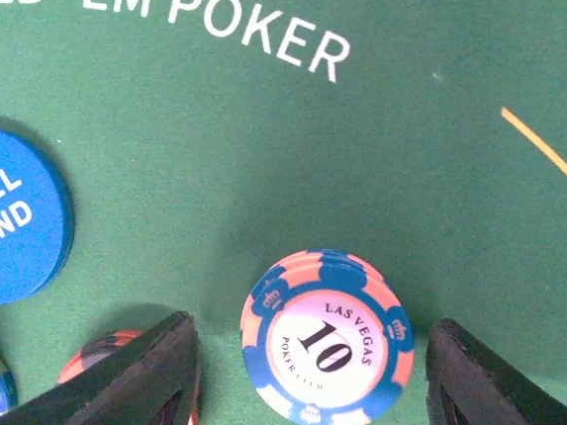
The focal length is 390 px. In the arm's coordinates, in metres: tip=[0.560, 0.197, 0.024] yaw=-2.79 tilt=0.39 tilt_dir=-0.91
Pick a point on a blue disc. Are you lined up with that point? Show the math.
Blue disc: at (33, 203)
Where the gripper would land: (316, 337)
Error right in the image ≈ -0.076 m
Error up in the image ≈ 0.032 m
Image right, in the arm's axes = (cos(yaw), sin(yaw)) = (cos(-2.79), sin(-2.79)) = (-0.939, -0.344)
Image up, in the arm's axes = (-sin(yaw), cos(yaw)) = (0.344, -0.939)
Move = error right · image right + error up · image up = -0.076 · (-0.939, -0.344) + 0.032 · (0.344, -0.939) = (0.082, -0.004) m
Goal = tip + move = (0.560, 0.197) + (0.082, -0.004) = (0.642, 0.193) m
Length of the move = √(0.082² + (-0.004)²) = 0.082 m
Lined up (within 0.02 m)? 0.082 ≥ 0.02, so no
